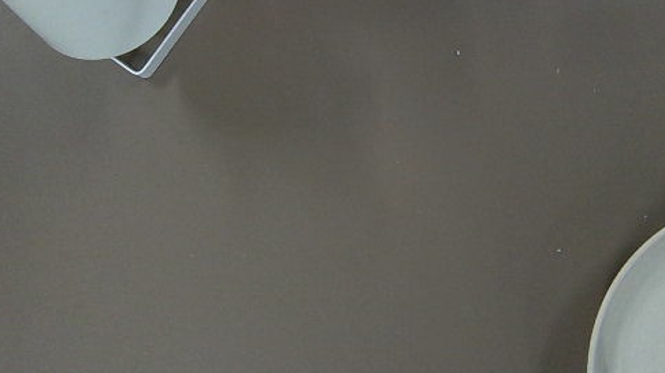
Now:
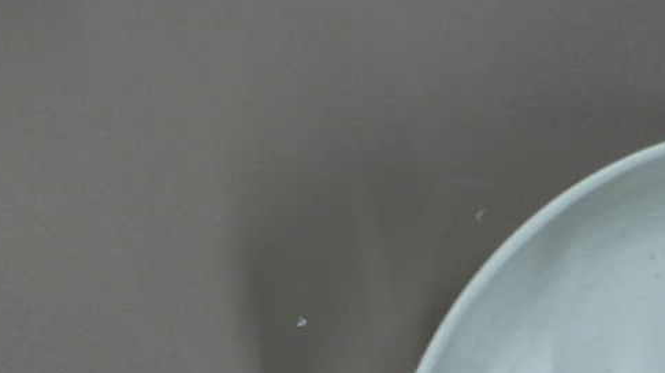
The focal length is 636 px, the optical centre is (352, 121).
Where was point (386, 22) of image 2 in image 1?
[613, 121]
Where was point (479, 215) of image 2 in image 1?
[645, 216]
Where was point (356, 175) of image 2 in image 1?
[590, 189]
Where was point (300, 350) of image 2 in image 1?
[555, 261]
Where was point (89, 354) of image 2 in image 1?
[465, 246]
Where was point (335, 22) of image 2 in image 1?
[590, 118]
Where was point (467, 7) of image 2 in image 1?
[653, 119]
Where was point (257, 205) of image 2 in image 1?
[544, 195]
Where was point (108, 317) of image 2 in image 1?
[475, 232]
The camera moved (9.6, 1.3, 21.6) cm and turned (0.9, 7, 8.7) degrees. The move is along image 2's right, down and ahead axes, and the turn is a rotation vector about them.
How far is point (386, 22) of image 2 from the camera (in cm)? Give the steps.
Match in image 1: (613, 121)
Lens distortion: small
Without the rotation = (613, 121) rotated by (-0.9, -7, -8.7) degrees = (524, 99)
Shift in x = 524 - 386 = 138 px
Pixels from centre = 524 - 352 = 172 px
Depth = (focal length * move right - pixels from centre * move ahead) / shift = (636 * 9.6 - 172 * 21.6) / 138 = (6105.6 - 3715.2) / 138 = 2390.4 / 138 = 17.3 cm
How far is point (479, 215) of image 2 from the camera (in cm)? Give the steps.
Match in image 1: (645, 216)
Lens distortion: small
Without the rotation = (645, 216) rotated by (-0.9, -7, -8.7) degrees = (567, 184)
Shift in x = 567 - 479 = 88 px
Pixels from centre = 567 - 352 = 215 px
Depth = (focal length * move right - pixels from centre * move ahead) / shift = (636 * 9.6 - 215 * 21.6) / 88 = (6105.6 - 4644) / 88 = 1461.6 / 88 = 16.6 cm
